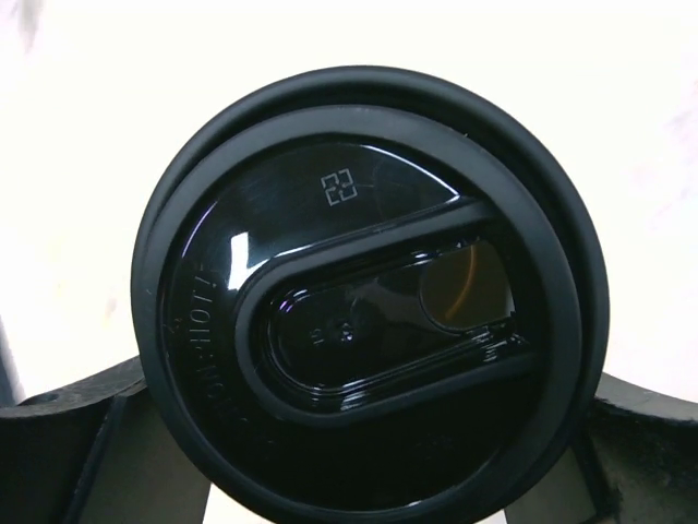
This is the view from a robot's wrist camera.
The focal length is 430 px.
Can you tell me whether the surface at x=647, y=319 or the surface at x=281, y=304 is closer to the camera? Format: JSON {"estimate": "surface at x=281, y=304"}
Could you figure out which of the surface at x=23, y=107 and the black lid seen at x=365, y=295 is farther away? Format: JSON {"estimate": "surface at x=23, y=107"}
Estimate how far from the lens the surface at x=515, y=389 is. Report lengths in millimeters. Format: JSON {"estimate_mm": 68}
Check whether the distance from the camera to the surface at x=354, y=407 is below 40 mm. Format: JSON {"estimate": false}
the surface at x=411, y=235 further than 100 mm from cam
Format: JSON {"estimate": false}
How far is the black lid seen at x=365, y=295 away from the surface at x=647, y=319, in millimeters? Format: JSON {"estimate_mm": 136}
